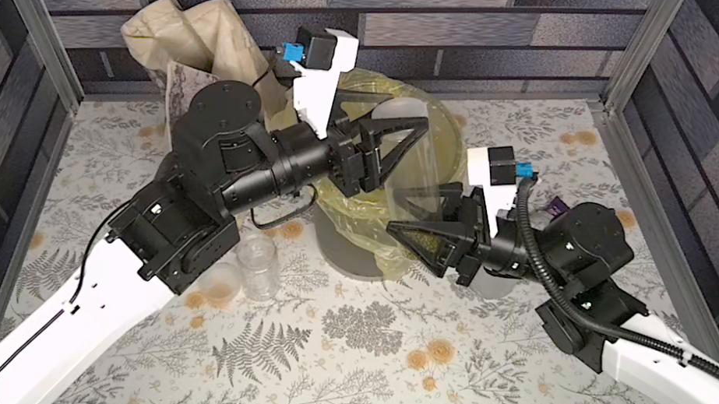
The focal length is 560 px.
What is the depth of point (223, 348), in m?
0.888
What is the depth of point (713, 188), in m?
0.962
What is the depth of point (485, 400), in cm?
84.0
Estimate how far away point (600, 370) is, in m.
0.572
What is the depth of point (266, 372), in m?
0.864
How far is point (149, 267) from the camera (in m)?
0.436
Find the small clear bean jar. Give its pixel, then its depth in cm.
(262, 278), 93.9 cm
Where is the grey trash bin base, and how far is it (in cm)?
(362, 258), 72.5 cm
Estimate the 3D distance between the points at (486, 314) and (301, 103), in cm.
60.2
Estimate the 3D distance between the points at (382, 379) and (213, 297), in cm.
30.2
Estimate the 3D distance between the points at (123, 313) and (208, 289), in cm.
52.8
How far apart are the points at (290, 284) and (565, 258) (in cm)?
51.3
